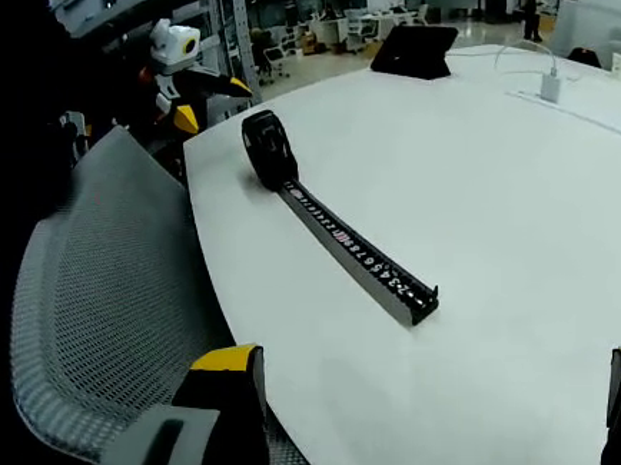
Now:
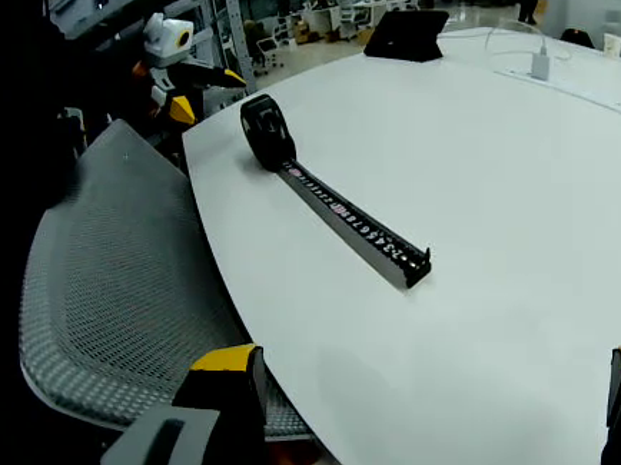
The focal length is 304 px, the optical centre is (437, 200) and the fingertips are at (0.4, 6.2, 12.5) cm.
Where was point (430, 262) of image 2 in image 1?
[438, 299]
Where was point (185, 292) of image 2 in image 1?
[178, 318]
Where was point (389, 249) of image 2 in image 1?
[395, 284]
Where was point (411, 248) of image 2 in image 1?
[418, 284]
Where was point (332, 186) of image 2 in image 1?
[335, 211]
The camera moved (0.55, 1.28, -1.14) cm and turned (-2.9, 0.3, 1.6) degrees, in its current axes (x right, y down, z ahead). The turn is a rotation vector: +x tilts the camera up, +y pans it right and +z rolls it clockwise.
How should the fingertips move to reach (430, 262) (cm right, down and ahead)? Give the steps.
Same point in image 1: (438, 299)
Lens distortion: too large to triangulate
Depth by eye ~ 22.1 cm
Right of the camera = (x - centre x) * depth / focal length = (430 - 437) * 22.1 / 304 = -0.5 cm
Down from the camera = (y - centre y) * depth / focal length = (262 - 200) * 22.1 / 304 = 4.5 cm
From the fingertips = (right, down, depth) - fingertips = (-0.5, 4.5, 22.1) - (0.4, 6.2, 12.5) = (-0.9, -1.7, 9.6) cm
Would the fingertips close on that exact spot? no
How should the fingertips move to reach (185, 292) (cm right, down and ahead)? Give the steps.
Same point in image 1: (178, 318)
Lens distortion: too large to triangulate
Depth by eye ~ 18.6 cm
Right of the camera ~ -21.8 cm
Down from the camera ~ 7.9 cm
From the fingertips = (right, down, depth) - fingertips = (-21.8, 7.9, 18.6) - (0.4, 6.2, 12.5) = (-22.2, 1.7, 6.1) cm
Would the fingertips close on that exact spot? no
